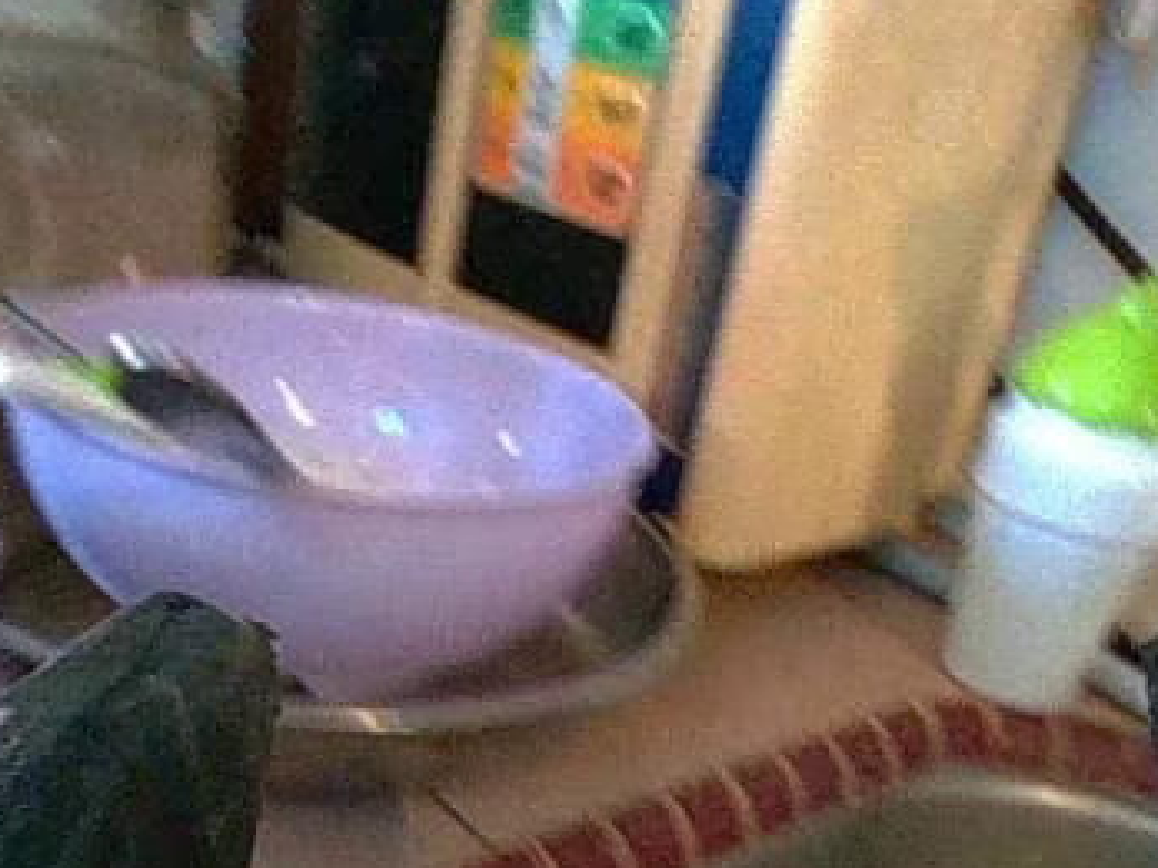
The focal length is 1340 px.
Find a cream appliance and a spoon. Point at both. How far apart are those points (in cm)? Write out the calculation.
Cream appliance: pixel (693, 68), depth ≈ 32.4 cm
Spoon: pixel (161, 384), depth ≈ 24.8 cm
Gap across the image ≈ 13.5 cm
Depth gap = 32.4 - 24.8 = 7.6 cm
Distance = √(gap across the image² + depth gap²) = √(13.5² + 7.6²) = 15.5 cm
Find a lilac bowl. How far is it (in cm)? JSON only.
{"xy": [477, 460], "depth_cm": 33.3}
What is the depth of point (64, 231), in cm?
37.3
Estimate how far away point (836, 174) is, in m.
0.322
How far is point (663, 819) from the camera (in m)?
0.285
